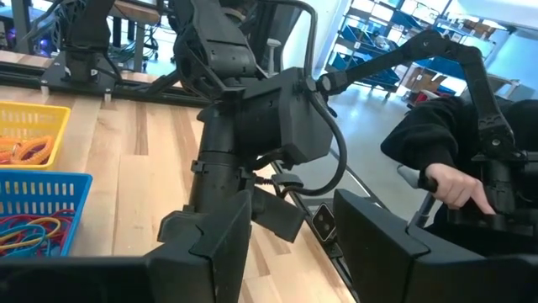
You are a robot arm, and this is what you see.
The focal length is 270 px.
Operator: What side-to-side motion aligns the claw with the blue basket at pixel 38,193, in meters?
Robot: left: 0.270
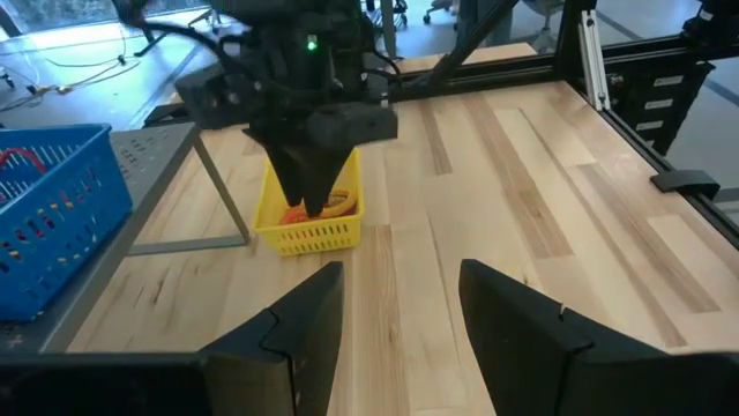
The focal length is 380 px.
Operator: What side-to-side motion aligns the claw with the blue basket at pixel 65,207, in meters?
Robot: left: 0.178
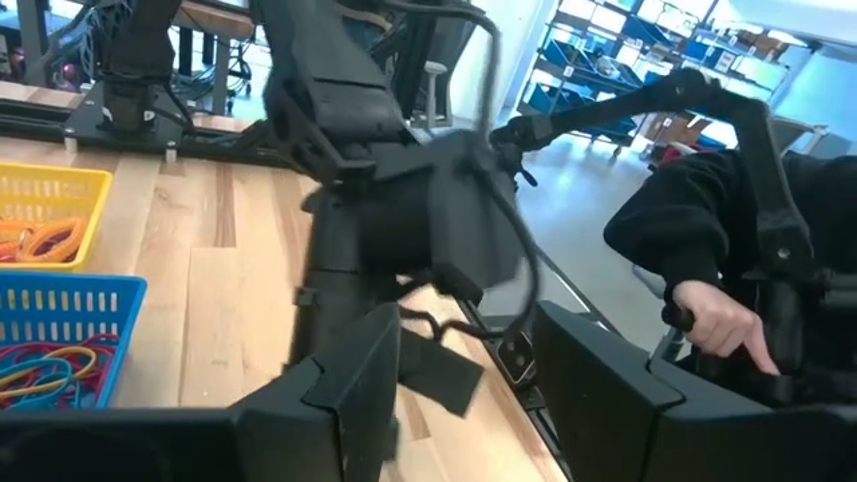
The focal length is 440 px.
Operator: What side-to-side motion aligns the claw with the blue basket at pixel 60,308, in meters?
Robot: left: 0.270
